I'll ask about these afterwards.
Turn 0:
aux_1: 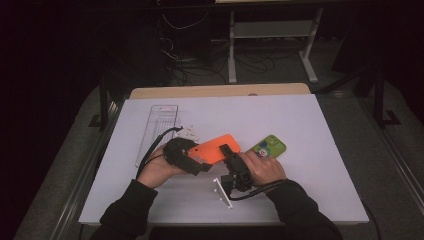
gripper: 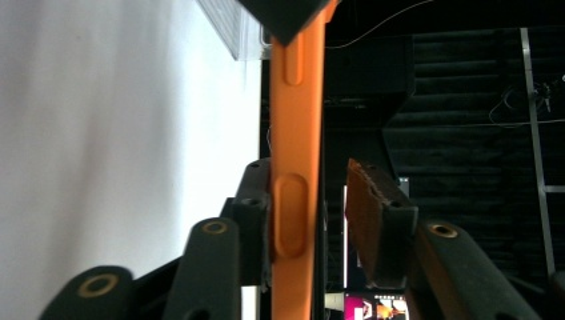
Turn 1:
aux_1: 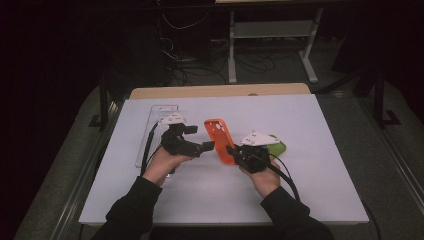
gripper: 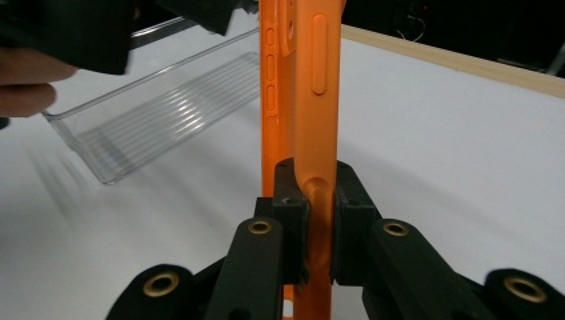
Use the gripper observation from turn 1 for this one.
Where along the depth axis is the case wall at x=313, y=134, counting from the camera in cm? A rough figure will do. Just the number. 8
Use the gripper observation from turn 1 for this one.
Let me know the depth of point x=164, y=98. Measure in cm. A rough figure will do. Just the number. 34
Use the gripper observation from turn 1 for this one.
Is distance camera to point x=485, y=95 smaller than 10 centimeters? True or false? False.
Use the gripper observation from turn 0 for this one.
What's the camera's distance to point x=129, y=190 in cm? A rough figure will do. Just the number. 17
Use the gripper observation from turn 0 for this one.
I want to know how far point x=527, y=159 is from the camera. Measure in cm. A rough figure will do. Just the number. 185
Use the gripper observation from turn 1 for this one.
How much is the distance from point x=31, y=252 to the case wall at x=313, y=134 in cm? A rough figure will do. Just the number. 24
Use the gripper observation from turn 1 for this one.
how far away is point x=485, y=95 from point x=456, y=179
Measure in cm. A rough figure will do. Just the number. 14
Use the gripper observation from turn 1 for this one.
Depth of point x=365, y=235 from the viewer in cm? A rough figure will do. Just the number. 7
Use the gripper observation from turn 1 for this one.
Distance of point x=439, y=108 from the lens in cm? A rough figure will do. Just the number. 29
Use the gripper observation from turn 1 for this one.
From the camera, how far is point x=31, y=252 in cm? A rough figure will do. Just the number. 21
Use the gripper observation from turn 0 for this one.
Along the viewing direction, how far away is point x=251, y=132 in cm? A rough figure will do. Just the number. 46
